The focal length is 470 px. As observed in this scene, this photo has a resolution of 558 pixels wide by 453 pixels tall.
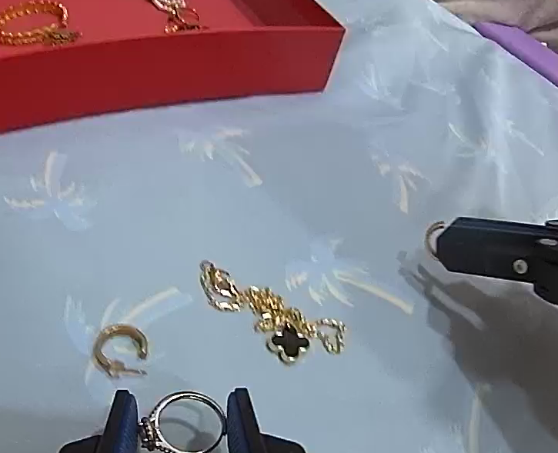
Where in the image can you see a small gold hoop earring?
(120, 351)

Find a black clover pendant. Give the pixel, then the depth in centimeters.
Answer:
(290, 344), 16.1 centimeters

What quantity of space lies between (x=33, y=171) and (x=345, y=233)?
5.80 inches

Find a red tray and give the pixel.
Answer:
(125, 88)

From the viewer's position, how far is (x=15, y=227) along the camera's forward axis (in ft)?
0.565

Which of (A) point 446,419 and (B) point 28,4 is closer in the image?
(A) point 446,419

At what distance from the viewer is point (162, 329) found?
0.506 ft

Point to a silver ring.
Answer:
[183,424]

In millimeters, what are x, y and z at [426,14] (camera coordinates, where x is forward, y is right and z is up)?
(498, 182, 247)

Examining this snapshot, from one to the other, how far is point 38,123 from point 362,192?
0.174m

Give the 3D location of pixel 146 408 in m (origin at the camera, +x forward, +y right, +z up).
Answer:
(0.131, -0.039, -0.055)

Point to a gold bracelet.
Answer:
(32,24)

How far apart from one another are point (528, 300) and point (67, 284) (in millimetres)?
209

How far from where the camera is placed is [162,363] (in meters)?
0.145

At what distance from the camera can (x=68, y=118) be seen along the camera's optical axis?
0.768ft

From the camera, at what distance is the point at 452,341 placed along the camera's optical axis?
7.09 inches

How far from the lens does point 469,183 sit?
0.273 m

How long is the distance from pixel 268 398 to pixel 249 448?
5.5cm

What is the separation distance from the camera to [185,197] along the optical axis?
207mm

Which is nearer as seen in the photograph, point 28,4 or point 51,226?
point 51,226

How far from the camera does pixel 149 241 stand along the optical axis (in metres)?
0.183

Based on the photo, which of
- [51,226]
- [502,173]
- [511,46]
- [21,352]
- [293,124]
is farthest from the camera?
[511,46]
